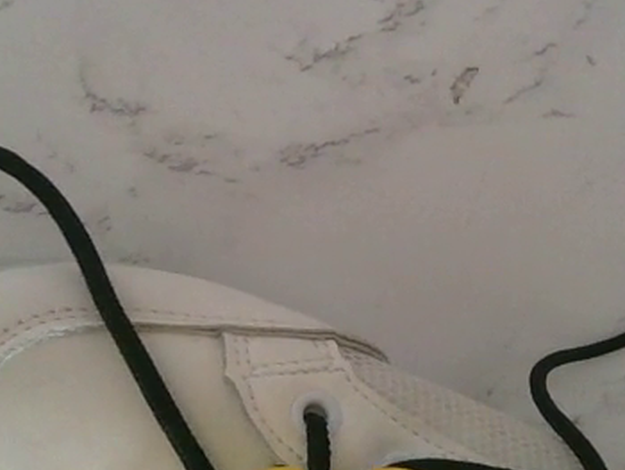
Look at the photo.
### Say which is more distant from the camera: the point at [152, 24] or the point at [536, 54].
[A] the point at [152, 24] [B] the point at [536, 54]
[B] the point at [536, 54]

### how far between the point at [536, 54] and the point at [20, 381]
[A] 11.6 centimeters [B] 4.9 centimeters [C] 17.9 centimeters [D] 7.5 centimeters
[C] 17.9 centimeters

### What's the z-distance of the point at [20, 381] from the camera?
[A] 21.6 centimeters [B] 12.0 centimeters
[B] 12.0 centimeters

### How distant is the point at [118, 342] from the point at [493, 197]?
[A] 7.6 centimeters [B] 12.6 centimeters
[B] 12.6 centimeters

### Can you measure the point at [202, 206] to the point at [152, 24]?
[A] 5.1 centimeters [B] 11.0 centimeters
[A] 5.1 centimeters

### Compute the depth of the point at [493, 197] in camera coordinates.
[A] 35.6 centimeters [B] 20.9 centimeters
[B] 20.9 centimeters

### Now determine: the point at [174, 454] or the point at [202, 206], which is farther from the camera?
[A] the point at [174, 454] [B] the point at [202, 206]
[B] the point at [202, 206]

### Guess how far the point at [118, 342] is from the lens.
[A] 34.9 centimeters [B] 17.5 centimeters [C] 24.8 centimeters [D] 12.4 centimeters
[D] 12.4 centimeters

